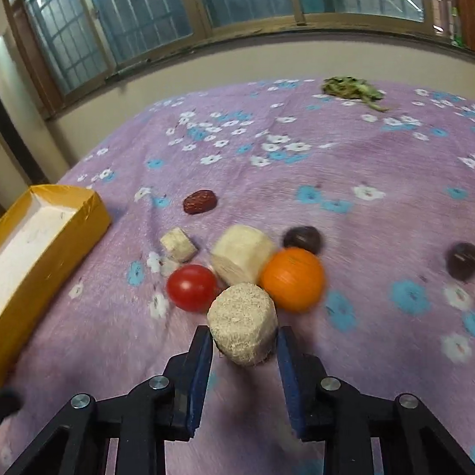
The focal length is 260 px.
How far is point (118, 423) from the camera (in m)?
0.063
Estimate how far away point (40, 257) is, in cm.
18.5
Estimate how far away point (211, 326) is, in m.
0.115
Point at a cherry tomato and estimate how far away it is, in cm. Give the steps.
Position in the image: (192, 285)
Endpoints: (178, 307), (205, 267)
Span in the image = sqrt((205 - 178)^2 + (307 - 267)^2) = 48 px
Real span: about 2.8 cm
Depth = focal length * real span / span in the image = 260 * 2.8 / 48 = 15.2 cm
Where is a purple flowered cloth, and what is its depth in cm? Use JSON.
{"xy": [420, 177], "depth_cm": 19.4}
